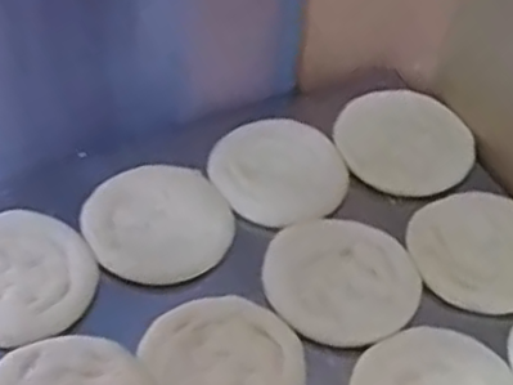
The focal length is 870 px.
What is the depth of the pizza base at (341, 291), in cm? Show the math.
Opposite edges: (262, 284), (423, 285)
Physical size ≈ 15.9 cm
Apparent size = √((423 - 262)² + (285 - 284)²) = 161 px
Distance = focal length · physical size / apparent size = 870 · 15.9 / 161 = 85.9 cm
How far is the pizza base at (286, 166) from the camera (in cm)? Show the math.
Opposite edges: (207, 173), (349, 173)
Physical size ≈ 15.4 cm
Apparent size = 349 - 207 = 142 px
Distance = focal length · physical size / apparent size = 870 · 15.4 / 142 = 94.4 cm
